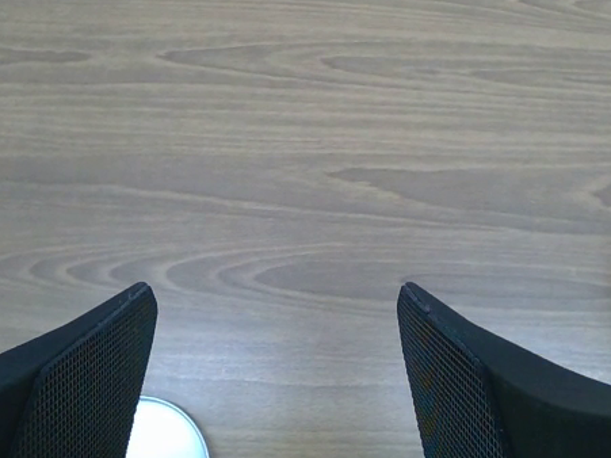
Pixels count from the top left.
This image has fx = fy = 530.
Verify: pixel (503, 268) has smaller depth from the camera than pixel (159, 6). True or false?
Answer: True
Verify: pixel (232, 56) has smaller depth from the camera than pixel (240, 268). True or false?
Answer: False
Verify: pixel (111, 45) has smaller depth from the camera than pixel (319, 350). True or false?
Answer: False
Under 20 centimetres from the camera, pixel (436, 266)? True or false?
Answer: False
